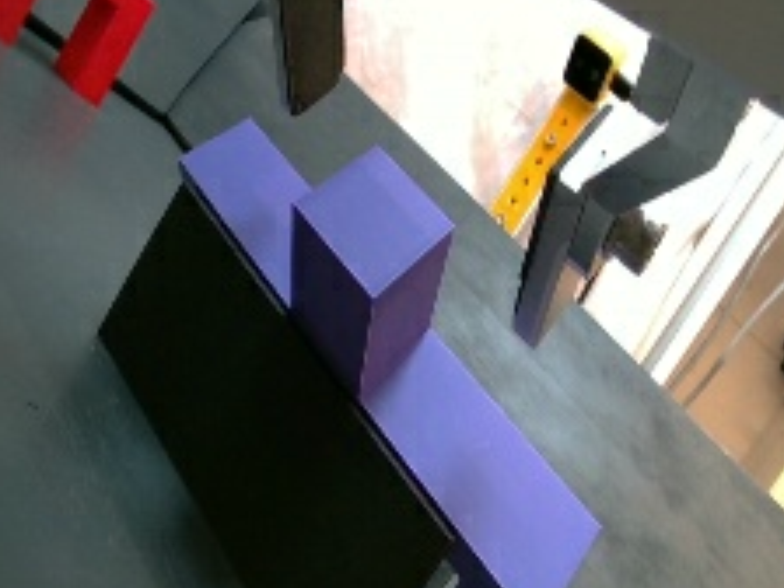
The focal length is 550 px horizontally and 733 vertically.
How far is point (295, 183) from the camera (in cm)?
19.0
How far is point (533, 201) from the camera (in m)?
0.56
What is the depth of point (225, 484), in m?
0.16
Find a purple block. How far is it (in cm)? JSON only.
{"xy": [369, 246], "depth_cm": 13.5}
